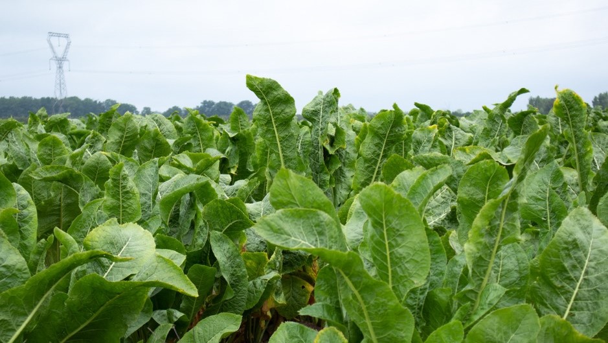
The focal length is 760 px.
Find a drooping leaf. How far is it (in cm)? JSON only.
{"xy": [120, 248], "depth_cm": 197.9}
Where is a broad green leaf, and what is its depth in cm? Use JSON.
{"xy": [395, 238], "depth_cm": 176.3}
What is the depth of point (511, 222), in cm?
187.1
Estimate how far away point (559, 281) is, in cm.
189.8
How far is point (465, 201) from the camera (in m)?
2.016
